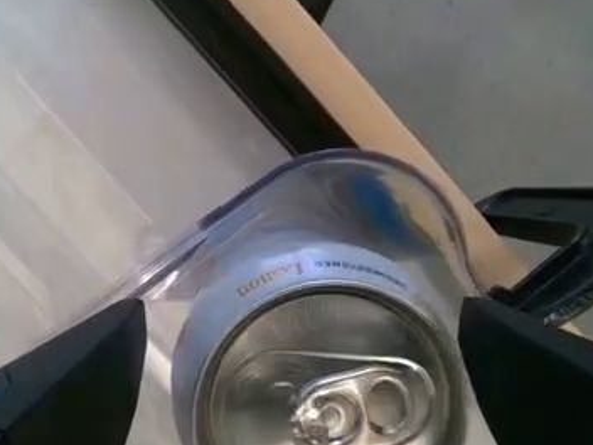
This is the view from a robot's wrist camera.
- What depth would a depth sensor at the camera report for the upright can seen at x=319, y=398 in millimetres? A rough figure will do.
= 91
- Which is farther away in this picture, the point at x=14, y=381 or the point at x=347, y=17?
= point at x=347, y=17
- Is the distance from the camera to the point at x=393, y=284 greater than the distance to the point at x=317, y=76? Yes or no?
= no
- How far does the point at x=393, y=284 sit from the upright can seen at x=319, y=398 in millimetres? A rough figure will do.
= 23
